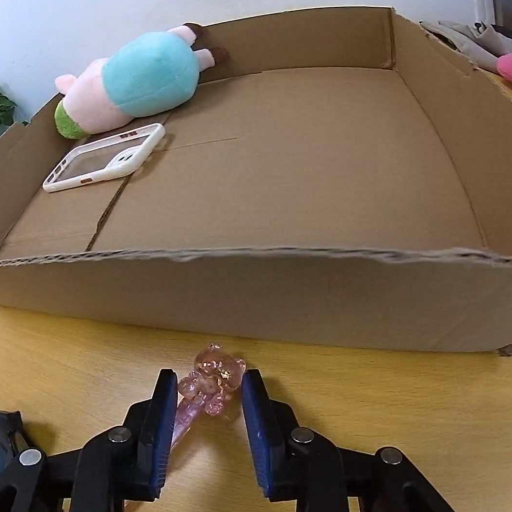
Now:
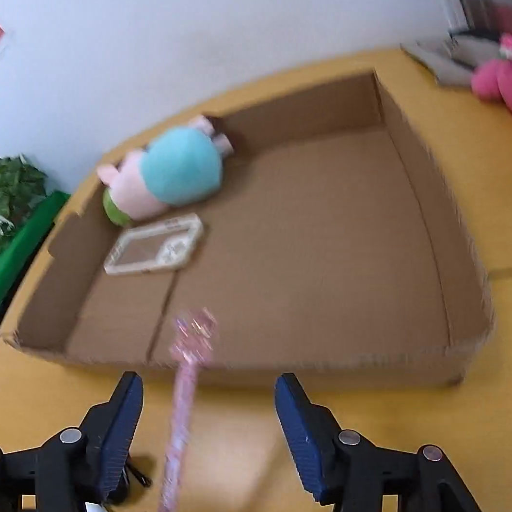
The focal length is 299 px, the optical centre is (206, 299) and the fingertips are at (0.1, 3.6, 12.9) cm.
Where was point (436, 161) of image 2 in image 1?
[477, 74]
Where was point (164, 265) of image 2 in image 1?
[108, 173]
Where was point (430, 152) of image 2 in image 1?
[467, 71]
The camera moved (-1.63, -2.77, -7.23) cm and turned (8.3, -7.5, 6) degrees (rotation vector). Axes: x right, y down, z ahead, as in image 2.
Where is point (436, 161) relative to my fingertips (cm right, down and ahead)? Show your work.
Match in image 1: (477, 74)
Lens distortion: too large to triangulate
Depth by eye ≈ 14.4 cm
Right of the camera ≈ 15.9 cm
Down from the camera ≈ -9.6 cm
Offset = (right, down, depth) − fingertips = (15.9, -9.6, 14.4) − (0.1, 3.6, 12.9) = (15.8, -13.2, 1.5) cm
Between the fingers? no
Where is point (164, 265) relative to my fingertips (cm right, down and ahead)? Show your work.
Match in image 1: (108, 173)
Lens distortion: too large to triangulate
Depth by eye ≈ 34.4 cm
Right of the camera = (x − centre x) × depth / focal length = (164 − 206) × 34.4 / 299 = -4.8 cm
Down from the camera = (y − centre y) × depth / focal length = (265 − 299) × 34.4 / 299 = -3.9 cm
Offset = (right, down, depth) − fingertips = (-4.8, -3.9, 34.4) − (0.1, 3.6, 12.9) = (-4.9, -7.5, 21.5) cm
Between the fingers? no
